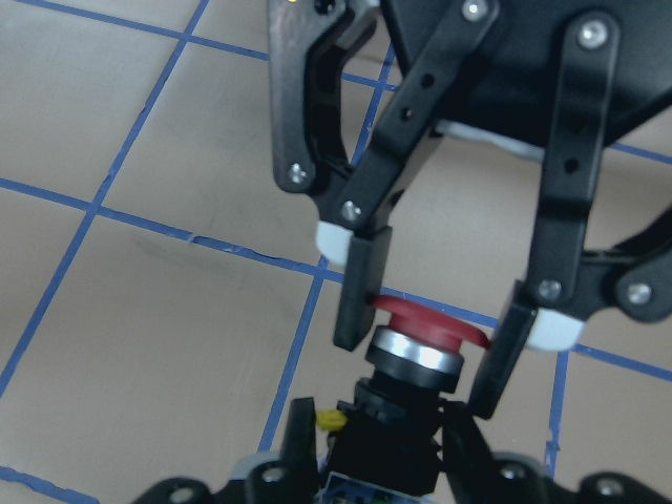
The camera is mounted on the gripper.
Q1. What's the distance to the spot at pixel (287, 153) from the camera position in centimeters? Tell me briefly.
A1. Looks like 14.4 centimeters.

Q2. I'd like to know the distance between the spot at pixel (641, 226) and the spot at pixel (489, 450). Answer in centimeters. Tell me briefly.
A2. Roughly 47.1 centimeters.

Q3. Relative to the camera, is the spot at pixel (489, 450) farther off than the spot at pixel (625, 322)? Write 1 for yes and 0 for no.
A3. 0

Q4. I'd like to know which is nearer the camera: the spot at pixel (100, 467) or the spot at pixel (641, 226). Tell me briefly.
A4. The spot at pixel (100, 467) is closer.

Q5. Can you tell if the spot at pixel (302, 62) is closer to the camera than the spot at pixel (559, 353)? Write 1 for yes and 0 for no.
A5. 1

Q6. What's the as-the-crow-flies distance from the spot at pixel (559, 353) to the spot at pixel (100, 467) in centimeters? Tell me briefly.
A6. approx 41.6 centimeters

